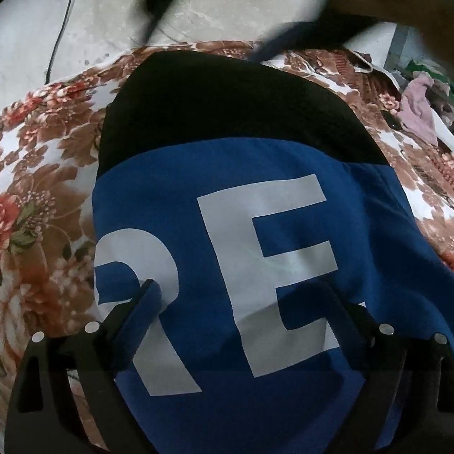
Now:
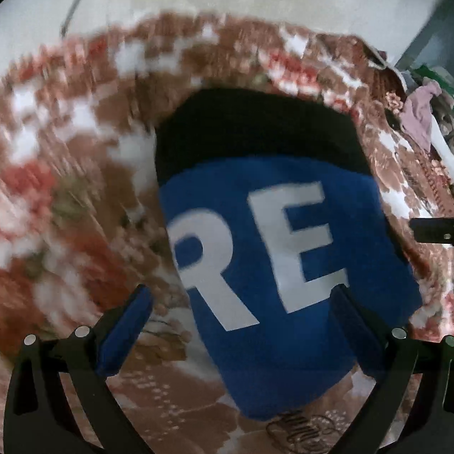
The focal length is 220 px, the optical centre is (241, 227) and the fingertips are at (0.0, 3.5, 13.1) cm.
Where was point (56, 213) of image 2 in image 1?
[11, 242]
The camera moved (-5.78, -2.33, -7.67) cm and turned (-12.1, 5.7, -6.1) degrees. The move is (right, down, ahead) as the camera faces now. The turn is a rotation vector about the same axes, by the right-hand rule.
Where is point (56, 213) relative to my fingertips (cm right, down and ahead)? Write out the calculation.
Match in image 1: (11, 242)
Lens distortion: too large to triangulate
Estimated depth ≈ 19.9 cm
Right of the camera ≈ -22.8 cm
Down from the camera ≈ -1.7 cm
From the fingertips = (right, down, depth) − fingertips = (-22.8, -1.7, 19.9) − (0.0, 3.5, 13.1) = (-22.8, -5.2, 6.8) cm
Would closing now pinch that exact spot? no
